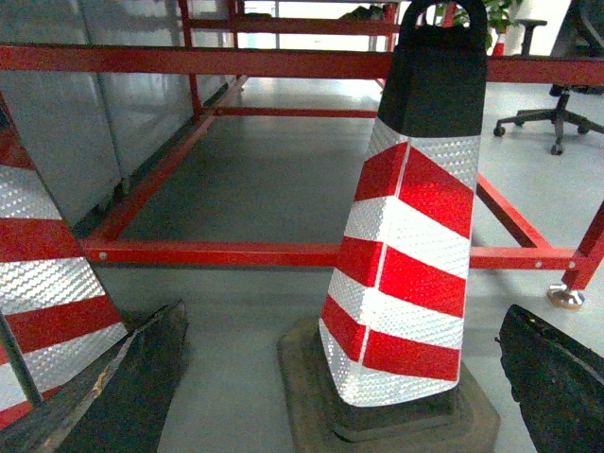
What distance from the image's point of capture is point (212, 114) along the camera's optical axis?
191.8 centimetres

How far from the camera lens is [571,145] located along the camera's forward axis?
207.4 centimetres

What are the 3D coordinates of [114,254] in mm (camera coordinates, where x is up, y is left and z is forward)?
(-64, 417, 857)

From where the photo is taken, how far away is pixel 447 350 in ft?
1.879

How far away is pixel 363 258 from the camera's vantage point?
0.525 metres

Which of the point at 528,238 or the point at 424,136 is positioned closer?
the point at 424,136

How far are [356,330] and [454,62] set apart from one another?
0.364 m

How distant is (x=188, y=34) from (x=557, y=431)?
6.759 feet

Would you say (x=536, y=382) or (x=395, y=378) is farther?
(x=395, y=378)

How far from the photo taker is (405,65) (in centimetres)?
43.1

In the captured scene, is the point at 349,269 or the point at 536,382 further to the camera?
the point at 349,269

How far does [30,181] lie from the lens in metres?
0.481

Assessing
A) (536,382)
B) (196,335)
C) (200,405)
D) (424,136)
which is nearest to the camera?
(536,382)

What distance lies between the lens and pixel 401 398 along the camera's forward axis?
1.926 feet

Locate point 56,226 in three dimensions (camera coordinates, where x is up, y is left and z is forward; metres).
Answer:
(0.000, 0.329, 0.516)

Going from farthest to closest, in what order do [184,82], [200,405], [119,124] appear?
1. [184,82]
2. [119,124]
3. [200,405]

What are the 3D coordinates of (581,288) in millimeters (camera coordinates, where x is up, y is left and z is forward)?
(-151, -677, 902)

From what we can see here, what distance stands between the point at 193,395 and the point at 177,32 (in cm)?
161.7

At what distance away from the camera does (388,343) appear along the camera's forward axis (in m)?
0.541

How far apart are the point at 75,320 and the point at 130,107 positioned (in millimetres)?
958

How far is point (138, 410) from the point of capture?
77 millimetres

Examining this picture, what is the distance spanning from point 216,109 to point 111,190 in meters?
0.924

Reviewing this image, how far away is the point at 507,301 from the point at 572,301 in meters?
0.151
